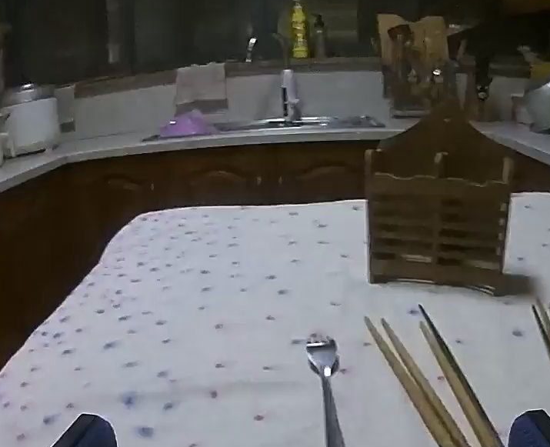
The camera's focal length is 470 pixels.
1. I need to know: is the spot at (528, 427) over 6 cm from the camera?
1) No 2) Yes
2
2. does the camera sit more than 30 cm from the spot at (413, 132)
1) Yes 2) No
1
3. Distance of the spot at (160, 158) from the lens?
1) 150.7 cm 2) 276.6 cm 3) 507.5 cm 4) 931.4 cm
1
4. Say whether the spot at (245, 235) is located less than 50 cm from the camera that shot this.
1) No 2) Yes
1
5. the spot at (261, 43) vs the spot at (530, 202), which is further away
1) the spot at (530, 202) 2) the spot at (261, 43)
2
